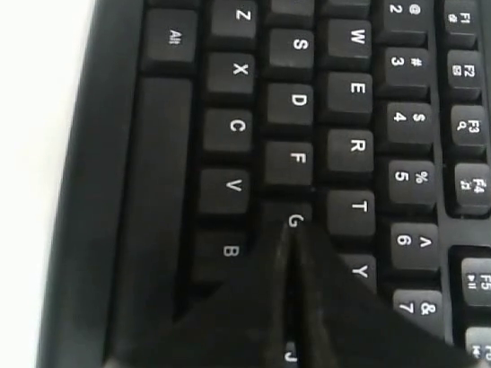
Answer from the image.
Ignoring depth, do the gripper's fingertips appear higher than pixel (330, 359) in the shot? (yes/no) Yes.
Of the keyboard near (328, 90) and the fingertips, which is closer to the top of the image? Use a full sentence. The keyboard near (328, 90) is nearer the top of the image than the fingertips.
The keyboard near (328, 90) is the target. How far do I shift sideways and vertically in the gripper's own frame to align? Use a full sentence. The sideways and vertical offset from the gripper's axis to the keyboard near (328, 90) is 1.2 cm right and 4.3 cm up.
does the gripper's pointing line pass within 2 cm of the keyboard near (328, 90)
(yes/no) no
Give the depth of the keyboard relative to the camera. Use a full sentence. The keyboard appears at a camera distance of 14.0 cm.
